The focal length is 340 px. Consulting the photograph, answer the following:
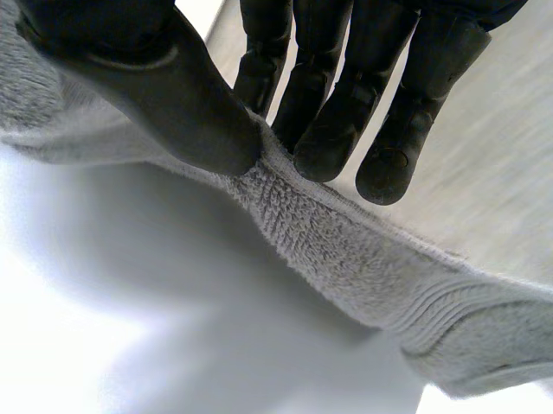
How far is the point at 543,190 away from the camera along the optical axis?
520 mm

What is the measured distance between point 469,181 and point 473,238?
9.6cm

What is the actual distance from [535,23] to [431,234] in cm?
36.2

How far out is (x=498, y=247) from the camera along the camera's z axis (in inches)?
21.95

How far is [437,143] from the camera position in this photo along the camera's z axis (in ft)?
1.974

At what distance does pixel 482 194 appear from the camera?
567 millimetres

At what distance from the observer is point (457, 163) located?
586 mm

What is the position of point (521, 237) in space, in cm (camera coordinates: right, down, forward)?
(38.9, 4.8, 54.0)

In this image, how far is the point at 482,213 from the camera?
0.568 metres

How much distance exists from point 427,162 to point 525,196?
0.157 meters

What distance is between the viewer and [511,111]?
0.536 meters

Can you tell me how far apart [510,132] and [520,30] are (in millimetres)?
156

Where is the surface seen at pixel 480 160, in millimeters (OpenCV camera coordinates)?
(340, -78, 565)

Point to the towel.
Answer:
(346, 250)

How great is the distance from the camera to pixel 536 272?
0.532 meters
